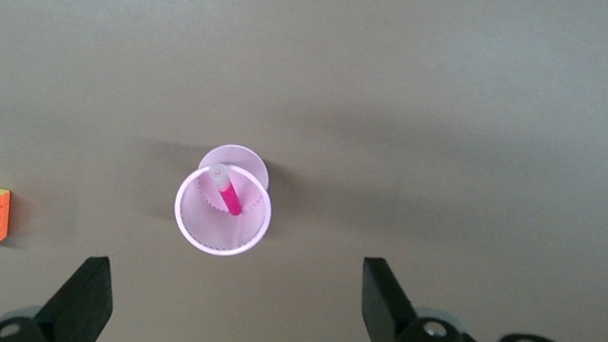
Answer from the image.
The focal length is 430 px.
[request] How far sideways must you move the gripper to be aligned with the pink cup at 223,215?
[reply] Left: 3.6 cm.
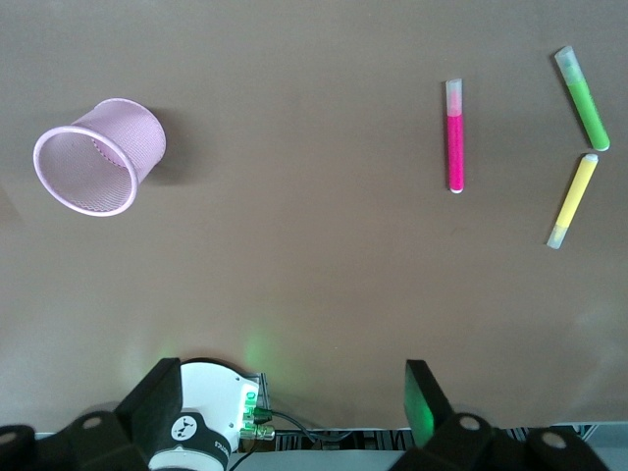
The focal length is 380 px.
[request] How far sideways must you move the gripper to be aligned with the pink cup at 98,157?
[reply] Left: 23.4 cm.
